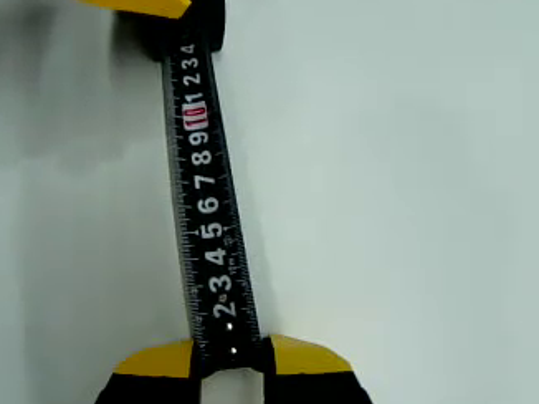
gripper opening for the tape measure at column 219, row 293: 2.1cm
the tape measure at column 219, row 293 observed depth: 11.2cm
